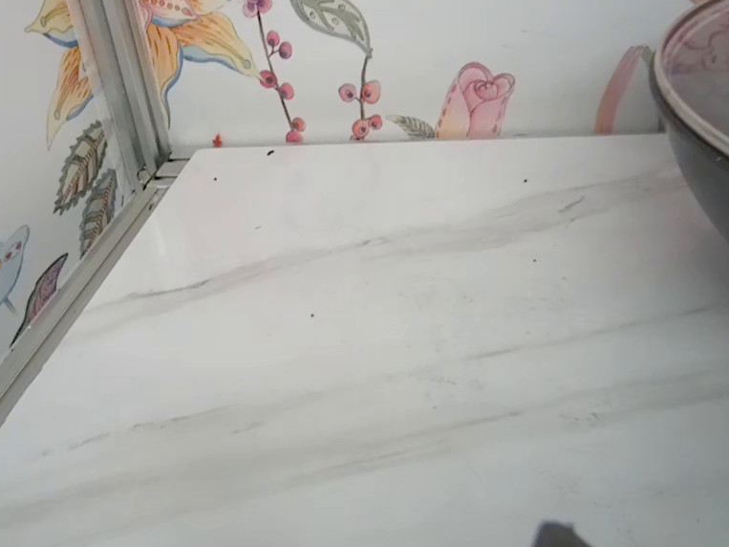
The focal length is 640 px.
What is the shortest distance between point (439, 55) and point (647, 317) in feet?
0.80

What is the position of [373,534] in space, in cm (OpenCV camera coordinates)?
(-0.1, 8.6, 24.8)

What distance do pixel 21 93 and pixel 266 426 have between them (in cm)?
28.8

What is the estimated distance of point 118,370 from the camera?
0.32 metres

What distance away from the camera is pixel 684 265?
35.7 centimetres

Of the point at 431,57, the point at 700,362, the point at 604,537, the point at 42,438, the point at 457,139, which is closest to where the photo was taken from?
the point at 604,537

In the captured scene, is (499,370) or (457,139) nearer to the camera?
(499,370)

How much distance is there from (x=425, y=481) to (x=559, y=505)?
0.04 meters

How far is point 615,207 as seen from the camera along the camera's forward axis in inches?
15.79

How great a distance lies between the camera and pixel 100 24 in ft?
1.54

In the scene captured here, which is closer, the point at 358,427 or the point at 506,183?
the point at 358,427

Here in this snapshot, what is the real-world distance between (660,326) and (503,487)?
112 millimetres

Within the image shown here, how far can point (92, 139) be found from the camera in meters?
0.48

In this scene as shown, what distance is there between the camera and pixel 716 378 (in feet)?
0.98

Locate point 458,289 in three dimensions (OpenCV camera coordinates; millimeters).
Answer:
(43, 6, 352)

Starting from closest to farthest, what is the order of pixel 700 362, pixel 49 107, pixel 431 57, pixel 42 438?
pixel 42 438, pixel 700 362, pixel 49 107, pixel 431 57

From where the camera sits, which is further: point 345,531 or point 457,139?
point 457,139

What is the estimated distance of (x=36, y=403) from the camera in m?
0.30

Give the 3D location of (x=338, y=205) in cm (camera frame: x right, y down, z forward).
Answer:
(-2.1, -4.2, 42.2)

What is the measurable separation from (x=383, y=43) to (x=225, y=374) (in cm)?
28.7

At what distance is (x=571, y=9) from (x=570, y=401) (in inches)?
11.08

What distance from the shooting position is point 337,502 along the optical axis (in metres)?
0.26

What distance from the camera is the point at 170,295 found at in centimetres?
36.1
